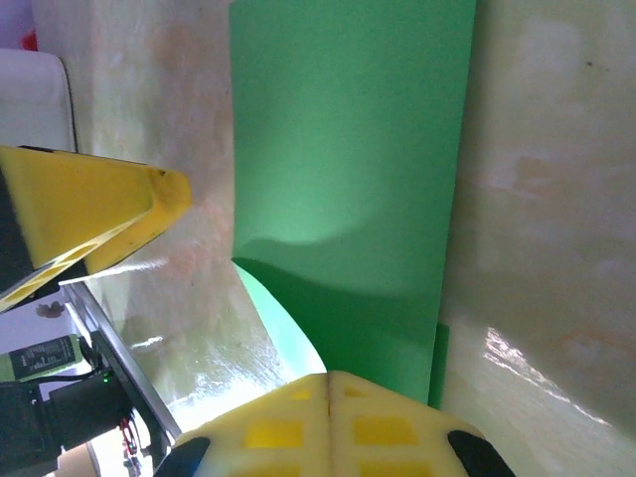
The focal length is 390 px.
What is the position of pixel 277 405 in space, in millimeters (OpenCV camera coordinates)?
(-8, 32, 74)

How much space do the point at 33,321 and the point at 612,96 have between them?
794 mm

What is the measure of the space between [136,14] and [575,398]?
0.948ft

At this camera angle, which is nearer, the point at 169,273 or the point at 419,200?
the point at 419,200

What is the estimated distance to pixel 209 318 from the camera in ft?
0.767

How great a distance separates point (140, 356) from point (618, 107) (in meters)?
0.392

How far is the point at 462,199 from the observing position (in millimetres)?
103

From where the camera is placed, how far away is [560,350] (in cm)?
9.1

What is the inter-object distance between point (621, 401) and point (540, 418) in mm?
20

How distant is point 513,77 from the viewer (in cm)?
8.8

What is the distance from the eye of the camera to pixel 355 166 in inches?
4.99

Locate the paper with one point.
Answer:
(348,149)

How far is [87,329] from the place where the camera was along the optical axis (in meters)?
0.545

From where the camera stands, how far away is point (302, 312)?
156mm

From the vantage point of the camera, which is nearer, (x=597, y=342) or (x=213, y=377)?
(x=597, y=342)

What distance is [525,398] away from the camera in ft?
0.325

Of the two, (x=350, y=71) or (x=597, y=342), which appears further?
(x=350, y=71)

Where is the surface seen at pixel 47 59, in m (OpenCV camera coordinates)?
(-0.277, -0.182, 0.387)
